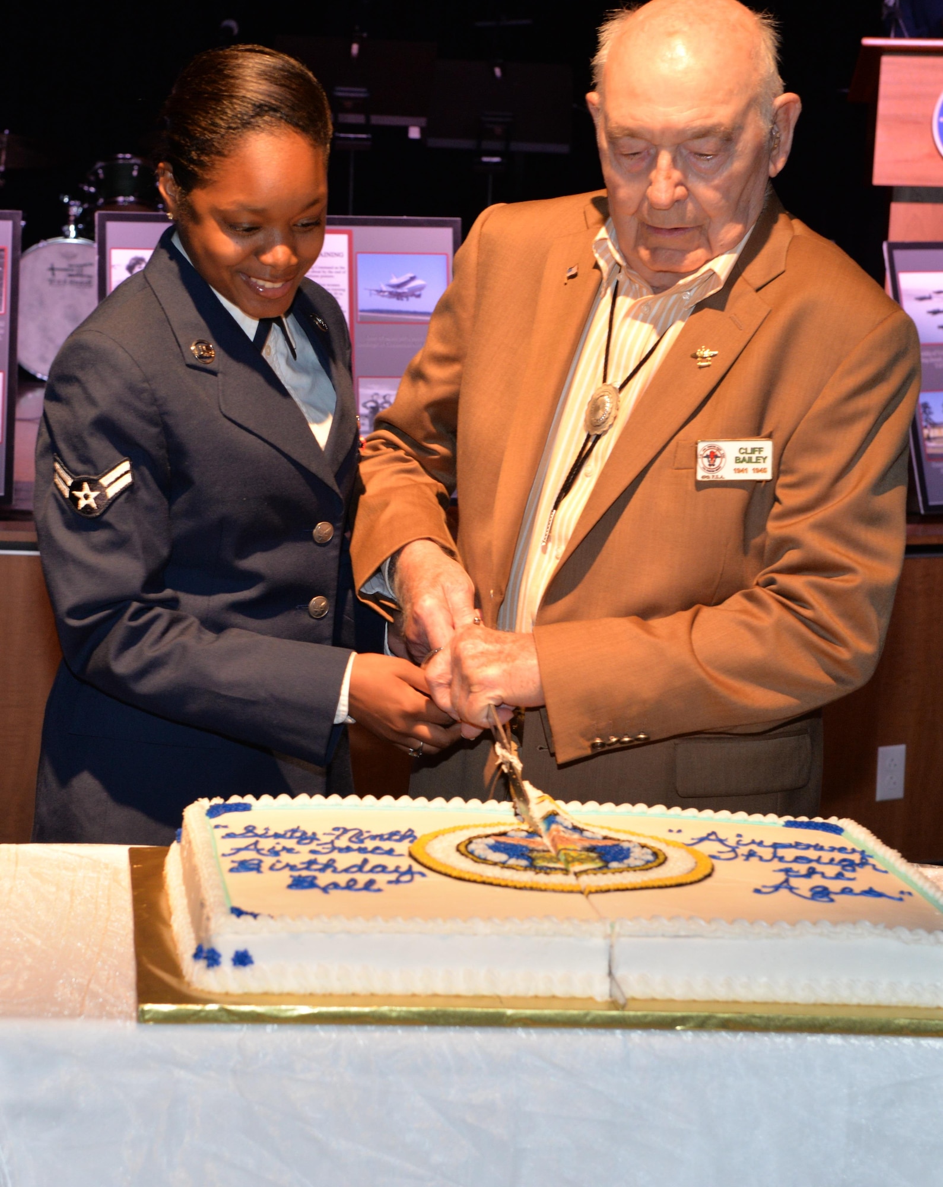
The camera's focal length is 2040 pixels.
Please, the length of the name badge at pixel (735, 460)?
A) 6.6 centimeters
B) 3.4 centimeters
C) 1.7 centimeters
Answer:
A
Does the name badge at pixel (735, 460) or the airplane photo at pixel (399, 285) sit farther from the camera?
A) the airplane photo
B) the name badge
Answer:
A
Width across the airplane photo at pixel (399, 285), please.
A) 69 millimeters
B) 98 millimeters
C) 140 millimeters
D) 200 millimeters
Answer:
C
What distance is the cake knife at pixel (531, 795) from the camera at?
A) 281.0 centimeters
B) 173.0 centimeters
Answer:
B
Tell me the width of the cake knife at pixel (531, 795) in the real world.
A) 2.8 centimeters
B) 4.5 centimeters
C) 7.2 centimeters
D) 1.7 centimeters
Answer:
A
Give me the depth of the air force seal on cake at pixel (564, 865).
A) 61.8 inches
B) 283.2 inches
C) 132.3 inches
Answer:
A
